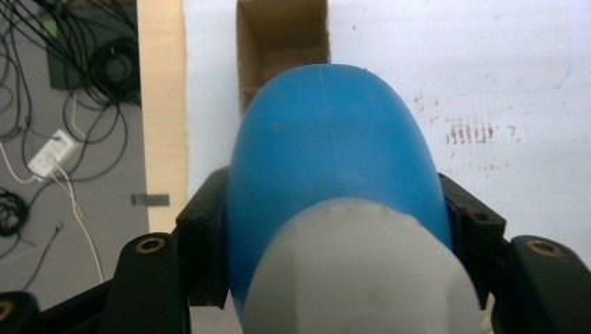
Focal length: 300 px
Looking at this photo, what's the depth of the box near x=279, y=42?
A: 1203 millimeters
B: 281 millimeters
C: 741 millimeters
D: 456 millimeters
D
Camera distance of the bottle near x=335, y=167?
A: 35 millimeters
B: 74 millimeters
B
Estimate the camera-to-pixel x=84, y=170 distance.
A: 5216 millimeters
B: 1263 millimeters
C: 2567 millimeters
B
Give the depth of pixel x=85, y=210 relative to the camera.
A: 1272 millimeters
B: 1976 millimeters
A
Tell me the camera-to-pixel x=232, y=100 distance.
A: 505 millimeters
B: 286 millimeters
A
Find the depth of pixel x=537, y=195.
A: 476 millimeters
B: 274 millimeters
A
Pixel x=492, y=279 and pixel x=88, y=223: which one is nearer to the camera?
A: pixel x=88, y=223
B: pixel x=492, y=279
B
